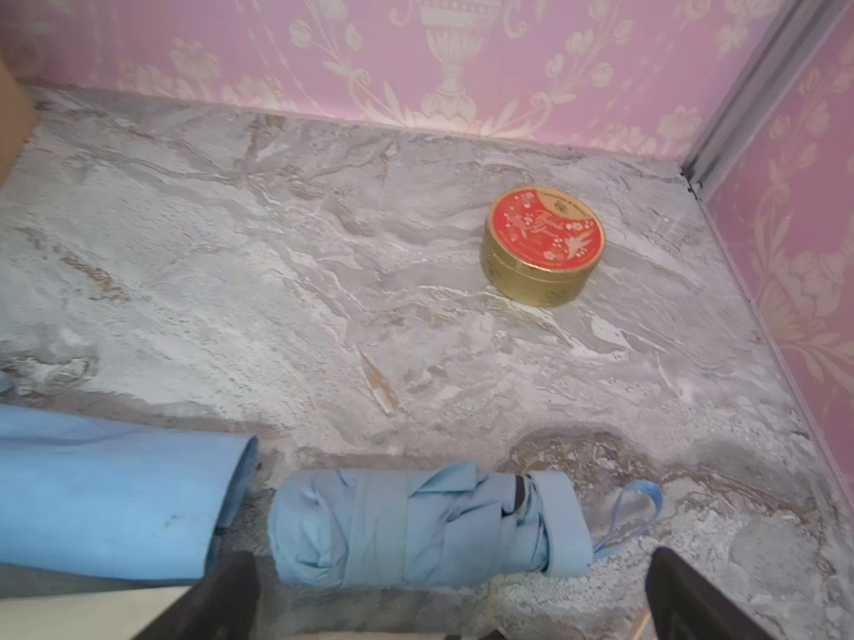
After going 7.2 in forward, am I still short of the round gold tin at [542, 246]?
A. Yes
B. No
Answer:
A
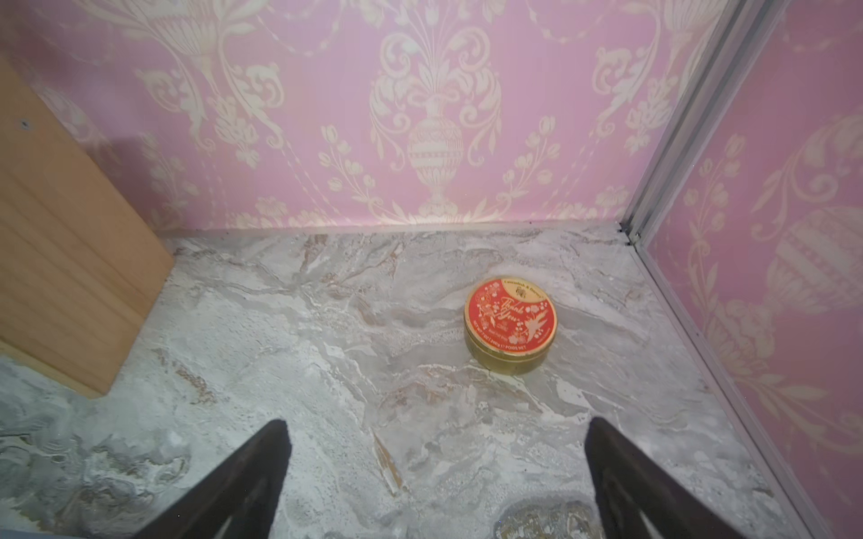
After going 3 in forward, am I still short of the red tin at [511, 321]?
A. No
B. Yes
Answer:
B
